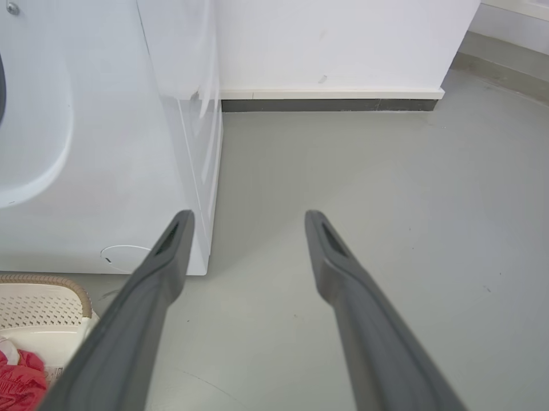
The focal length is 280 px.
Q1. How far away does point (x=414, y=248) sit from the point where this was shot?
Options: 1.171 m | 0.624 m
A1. 0.624 m

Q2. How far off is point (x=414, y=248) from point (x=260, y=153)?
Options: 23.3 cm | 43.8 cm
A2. 43.8 cm

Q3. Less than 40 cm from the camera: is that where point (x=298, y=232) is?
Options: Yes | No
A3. No

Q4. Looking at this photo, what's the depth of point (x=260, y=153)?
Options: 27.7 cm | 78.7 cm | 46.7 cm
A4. 78.7 cm

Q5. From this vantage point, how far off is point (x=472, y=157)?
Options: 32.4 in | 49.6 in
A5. 32.4 in

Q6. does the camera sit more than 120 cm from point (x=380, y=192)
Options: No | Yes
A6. No

